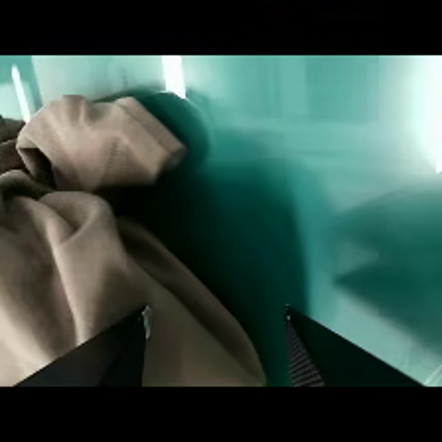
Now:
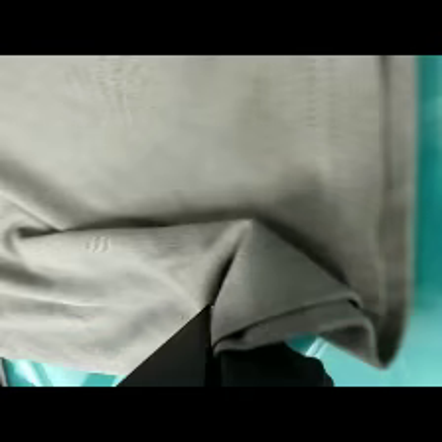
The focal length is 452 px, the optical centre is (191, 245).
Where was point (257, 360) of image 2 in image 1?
on the gripper
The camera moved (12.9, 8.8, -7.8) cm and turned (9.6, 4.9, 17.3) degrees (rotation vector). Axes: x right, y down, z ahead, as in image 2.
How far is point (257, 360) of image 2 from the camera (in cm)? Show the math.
In image 1: it moves with the camera, so can't triangulate
Estimated depth ≈ 11.7 cm
